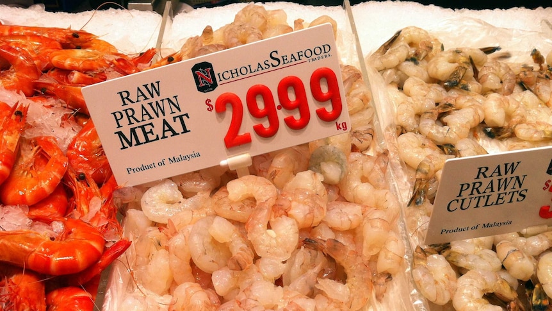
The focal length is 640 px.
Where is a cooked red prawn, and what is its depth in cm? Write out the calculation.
Location: (89, 154)
Endpoints: (80, 131), (100, 184)
Apparent span = √((100 − 80)² + (184 − 131)²) = 57 px
Physical span ≈ 5.0 cm
Depth = focal length × physical span / apparent span = 640 × 5.0 / 57 = 56.1 cm
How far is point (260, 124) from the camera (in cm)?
50.0
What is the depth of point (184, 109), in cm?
49.1
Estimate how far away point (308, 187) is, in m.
0.501
